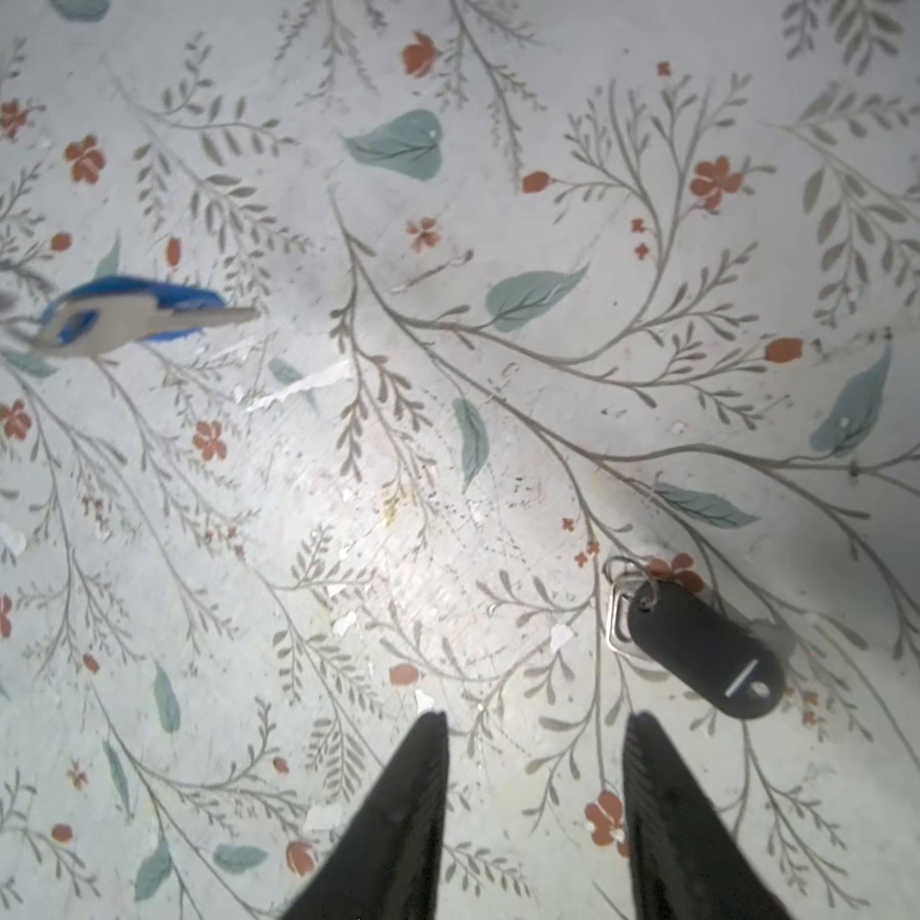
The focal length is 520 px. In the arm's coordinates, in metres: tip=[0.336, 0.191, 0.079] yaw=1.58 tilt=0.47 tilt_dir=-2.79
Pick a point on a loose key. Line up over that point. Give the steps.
Loose key: pixel (619, 625)
Where the gripper would land: (569, 616)
Offset right in the image ≈ 0.015 m
Offset up in the image ≈ -0.001 m
Image right, in the arm's axes = (cos(yaw), sin(yaw)) = (cos(1.58), sin(1.58)) = (-0.009, 1.000)
Image up, in the arm's axes = (-sin(yaw), cos(yaw)) = (-1.000, -0.009)
Move = offset right × image right + offset up × image up = 0.015 × (-0.009, 1.000) + (-0.001) × (-1.000, -0.009) = (0.001, 0.015) m
Target = tip + move = (0.336, 0.191) + (0.001, 0.015) = (0.337, 0.206) m
Distance to move = √(0.001² + 0.015²) = 0.015 m
Lined up already (within 0.02 m)? 0.015 < 0.02, so yes
